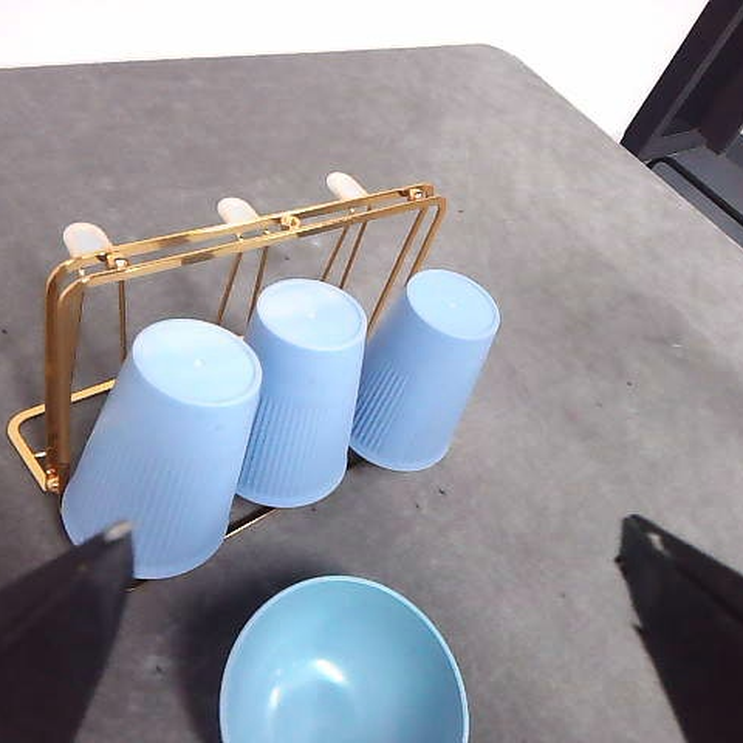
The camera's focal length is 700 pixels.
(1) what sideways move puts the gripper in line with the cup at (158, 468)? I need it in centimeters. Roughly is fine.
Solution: Around 10 cm left.
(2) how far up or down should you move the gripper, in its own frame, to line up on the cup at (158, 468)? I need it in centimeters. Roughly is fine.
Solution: It's 8 cm down in the gripper's frame.
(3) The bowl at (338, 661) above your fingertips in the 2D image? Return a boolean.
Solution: False.
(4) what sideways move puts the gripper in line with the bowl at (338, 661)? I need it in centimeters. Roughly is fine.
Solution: Around 2 cm left.
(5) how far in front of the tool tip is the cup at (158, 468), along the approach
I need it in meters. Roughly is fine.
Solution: Something like 0.17 m.
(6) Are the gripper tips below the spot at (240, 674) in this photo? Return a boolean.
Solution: False.
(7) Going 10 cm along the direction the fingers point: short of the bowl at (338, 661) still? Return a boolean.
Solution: true
